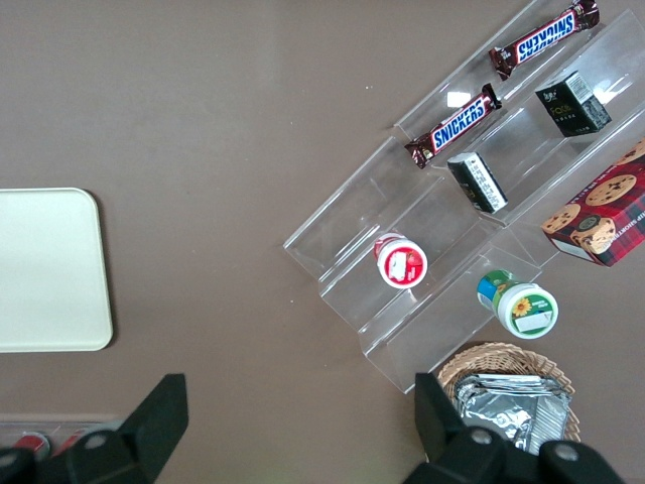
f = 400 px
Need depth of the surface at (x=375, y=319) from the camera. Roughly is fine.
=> The surface at (x=375, y=319) sits about 59 cm away.
